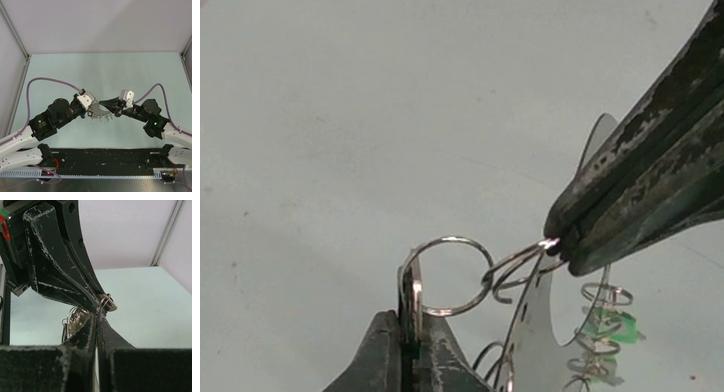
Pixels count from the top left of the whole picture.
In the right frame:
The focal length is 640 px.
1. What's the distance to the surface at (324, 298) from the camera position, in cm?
46.3 centimetres
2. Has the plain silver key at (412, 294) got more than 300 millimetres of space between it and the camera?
nope
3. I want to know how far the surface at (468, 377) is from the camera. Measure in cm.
10.0 centimetres
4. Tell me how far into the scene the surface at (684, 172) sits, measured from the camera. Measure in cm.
10.9 centimetres
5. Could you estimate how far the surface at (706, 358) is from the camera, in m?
0.389 metres
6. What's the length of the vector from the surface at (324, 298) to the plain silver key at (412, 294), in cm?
34.5 centimetres
